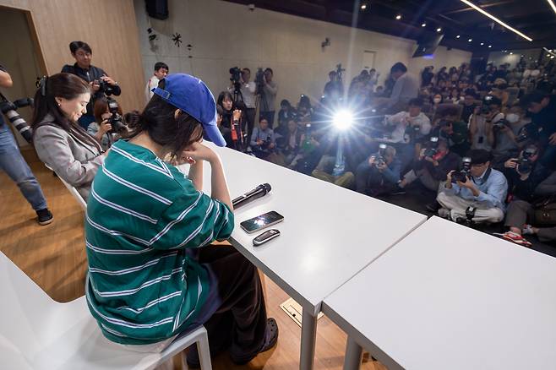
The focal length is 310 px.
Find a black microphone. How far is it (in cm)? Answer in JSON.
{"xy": [251, 195], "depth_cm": 116.5}
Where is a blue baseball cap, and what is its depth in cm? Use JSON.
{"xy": [193, 102], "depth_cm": 88.7}
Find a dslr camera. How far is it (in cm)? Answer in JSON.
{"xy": [115, 116], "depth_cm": 194.2}
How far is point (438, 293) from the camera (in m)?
0.738
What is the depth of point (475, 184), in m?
2.188
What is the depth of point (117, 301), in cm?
78.7
